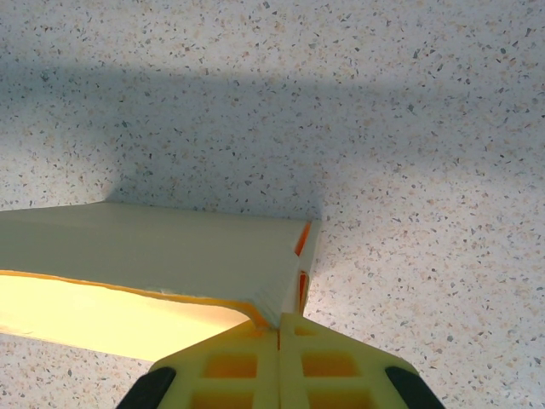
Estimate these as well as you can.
Query: Please verify whether the lens is less than 0.17m from the spot at (163, 193).
A: Yes
B: No
Result: B
Query: Please verify whether the lens is less than 0.58m from the spot at (38, 68).
A: Yes
B: No
Result: A
Query: Please verify whether the lens is less than 0.45m from the spot at (467, 350).
A: No
B: Yes
Result: B
Query: Please verify whether the lens is less than 0.11m from the spot at (203, 54).
A: Yes
B: No
Result: B
Query: Please verify whether the lens is less than 0.1m from the spot at (346, 298).
A: Yes
B: No
Result: B
